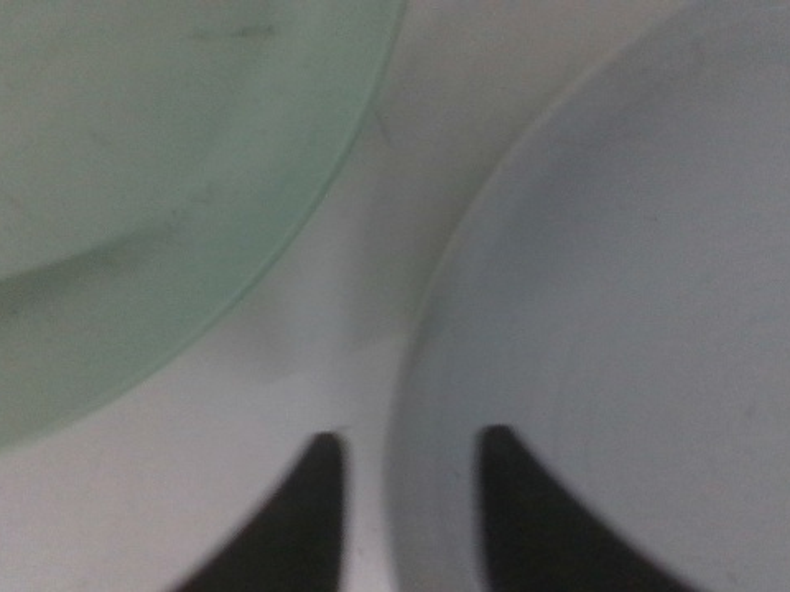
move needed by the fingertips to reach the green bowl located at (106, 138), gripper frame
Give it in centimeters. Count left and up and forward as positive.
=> [+5.2, +5.1, +2.9]
